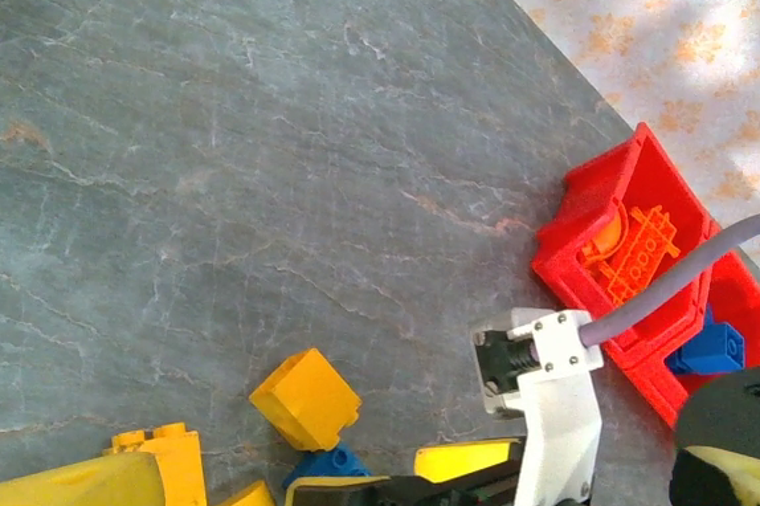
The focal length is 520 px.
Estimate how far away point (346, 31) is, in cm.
38.2
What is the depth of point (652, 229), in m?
0.454
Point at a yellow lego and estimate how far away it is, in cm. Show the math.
Position in the image: (305, 400)
Edges: (280, 433), (338, 375)
Apparent size = sqrt((338 - 280)^2 + (433 - 375)^2) = 82 px
Real size: about 4.2 cm
Distance = focal length * real size / apparent size = 520 * 4.2 / 82 = 26.6 cm
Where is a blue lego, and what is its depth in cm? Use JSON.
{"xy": [714, 351], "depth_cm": 43.9}
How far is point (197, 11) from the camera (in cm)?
31.1
